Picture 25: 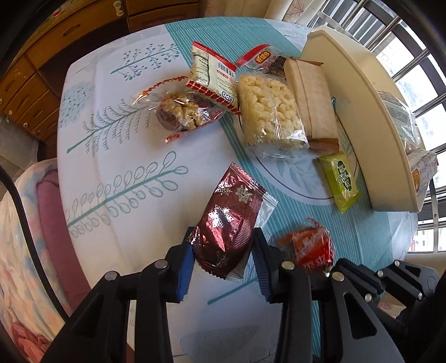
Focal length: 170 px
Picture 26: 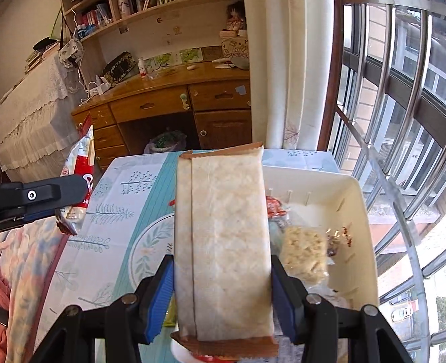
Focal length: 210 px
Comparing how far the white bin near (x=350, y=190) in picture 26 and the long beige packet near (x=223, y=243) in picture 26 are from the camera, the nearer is the long beige packet.
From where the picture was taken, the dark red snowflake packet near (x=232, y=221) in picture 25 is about 11.6 cm away.
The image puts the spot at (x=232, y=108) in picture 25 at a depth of 16.4 cm.
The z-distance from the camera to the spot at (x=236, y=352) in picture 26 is 8.2 cm.
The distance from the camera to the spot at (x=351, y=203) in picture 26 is 31.6 cm.
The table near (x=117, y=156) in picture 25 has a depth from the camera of 15.2 cm.
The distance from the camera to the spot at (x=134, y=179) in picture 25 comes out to 15.1 cm.
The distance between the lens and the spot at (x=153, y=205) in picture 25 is 15.0 cm.
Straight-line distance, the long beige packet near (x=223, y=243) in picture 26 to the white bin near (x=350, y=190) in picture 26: 32.0 cm.
